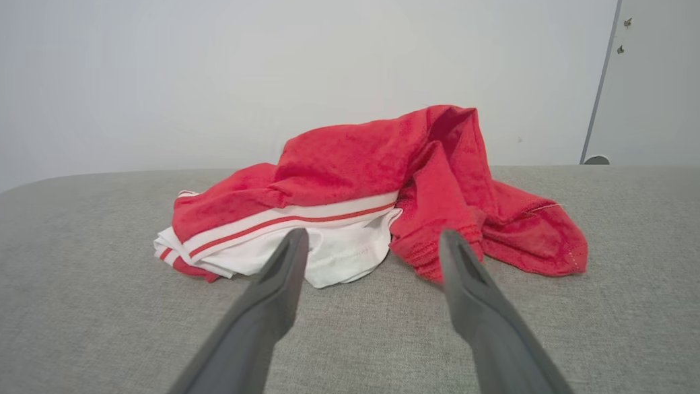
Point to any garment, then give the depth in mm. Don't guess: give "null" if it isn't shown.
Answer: (377, 209), 246 mm
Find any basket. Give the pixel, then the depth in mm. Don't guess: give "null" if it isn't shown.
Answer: null
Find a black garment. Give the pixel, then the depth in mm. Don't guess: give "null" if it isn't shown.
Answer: null
